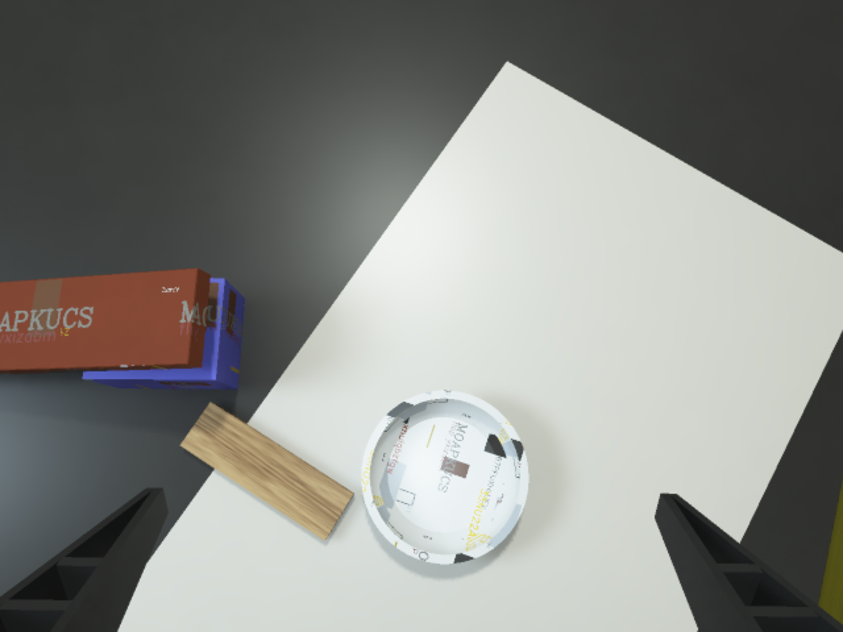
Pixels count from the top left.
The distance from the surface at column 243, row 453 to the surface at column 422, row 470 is 10.3 cm.
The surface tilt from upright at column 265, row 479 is 90 degrees.
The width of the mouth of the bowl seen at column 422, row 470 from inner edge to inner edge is 8.3 cm.
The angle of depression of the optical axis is 76 degrees.
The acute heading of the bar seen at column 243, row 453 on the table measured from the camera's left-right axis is 32 degrees.
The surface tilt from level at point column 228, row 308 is 89 degrees.
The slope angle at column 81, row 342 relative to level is 14 degrees.
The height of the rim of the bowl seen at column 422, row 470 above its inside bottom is 1.8 cm.
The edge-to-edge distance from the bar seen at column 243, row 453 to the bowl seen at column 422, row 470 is 1.1 cm.
